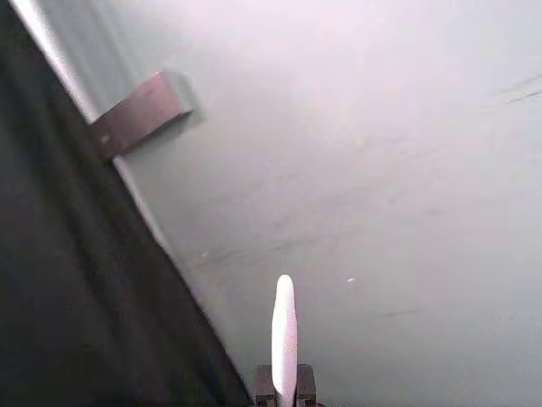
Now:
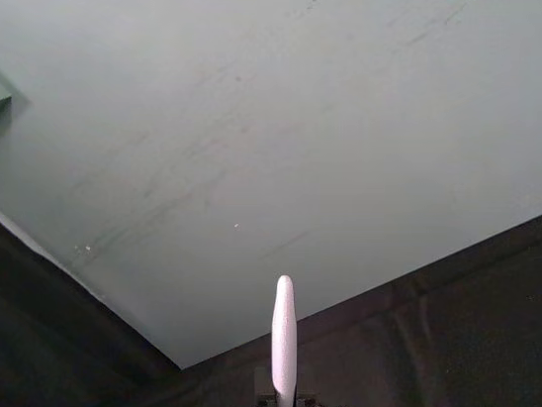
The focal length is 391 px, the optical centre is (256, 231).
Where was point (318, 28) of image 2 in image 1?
[504, 127]
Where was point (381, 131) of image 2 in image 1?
[536, 240]
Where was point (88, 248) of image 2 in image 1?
[205, 254]
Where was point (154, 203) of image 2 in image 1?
[281, 235]
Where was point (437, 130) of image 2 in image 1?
out of view
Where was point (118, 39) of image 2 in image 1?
[303, 88]
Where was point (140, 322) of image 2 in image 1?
[226, 333]
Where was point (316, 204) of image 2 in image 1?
[439, 286]
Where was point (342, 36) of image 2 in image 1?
[527, 141]
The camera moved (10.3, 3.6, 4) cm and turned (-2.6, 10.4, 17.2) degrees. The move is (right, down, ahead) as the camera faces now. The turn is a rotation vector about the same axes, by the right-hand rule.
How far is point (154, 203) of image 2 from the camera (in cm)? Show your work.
Match in image 1: (281, 235)
Lens distortion: small
Without the rotation = (281, 235) rotated by (2.6, -10.4, -17.2) degrees = (208, 220)
Shift in x = 208 - 154 = 54 px
Pixels from centre = 208 - 256 = -48 px
Depth = (focal length · move right - pixels from centre · move ahead) / shift = (391 · 10.3 - (-48) · 4) / 54 = (4027.3 - (-192)) / 54 = 4219.3 / 54 = 78.1 cm
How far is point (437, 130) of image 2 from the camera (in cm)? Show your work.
Match in image 1: out of view, so can't triangulate
Estimated depth ≈ 62.3 cm
